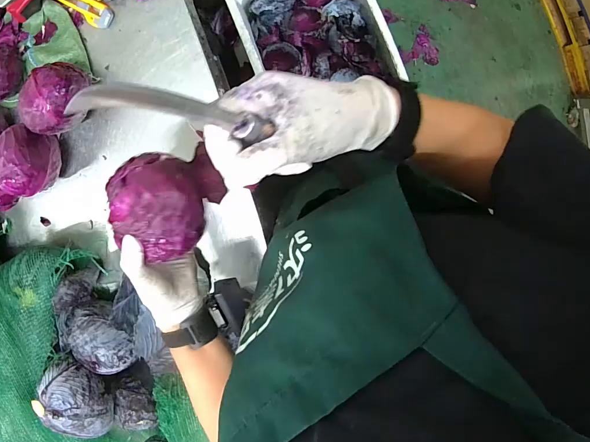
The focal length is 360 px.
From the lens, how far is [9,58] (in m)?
0.40

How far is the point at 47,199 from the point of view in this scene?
53.6cm

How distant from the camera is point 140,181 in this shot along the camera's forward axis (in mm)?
308

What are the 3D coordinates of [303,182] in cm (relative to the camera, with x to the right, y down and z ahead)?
(1.3, -5.6, 52.7)

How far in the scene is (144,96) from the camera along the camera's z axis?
15.6 centimetres

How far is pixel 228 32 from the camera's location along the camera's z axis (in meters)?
0.97

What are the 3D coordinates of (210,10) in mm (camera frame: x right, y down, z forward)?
(-232, -654, 952)

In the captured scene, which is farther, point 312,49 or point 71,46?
point 312,49

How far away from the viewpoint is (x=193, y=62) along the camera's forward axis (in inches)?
17.90

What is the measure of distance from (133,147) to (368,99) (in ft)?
1.28

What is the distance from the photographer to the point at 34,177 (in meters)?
0.42

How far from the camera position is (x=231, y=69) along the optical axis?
1.01 m

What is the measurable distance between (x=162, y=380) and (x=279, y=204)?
33.6 cm

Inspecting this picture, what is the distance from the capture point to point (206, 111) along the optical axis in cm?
19.2

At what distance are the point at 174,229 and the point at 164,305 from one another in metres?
0.10

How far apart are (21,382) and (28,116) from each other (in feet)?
1.48

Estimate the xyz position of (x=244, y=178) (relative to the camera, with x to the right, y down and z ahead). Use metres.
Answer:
(-0.035, -0.029, 0.242)

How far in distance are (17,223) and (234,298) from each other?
1.678 ft

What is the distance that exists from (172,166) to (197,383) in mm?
255
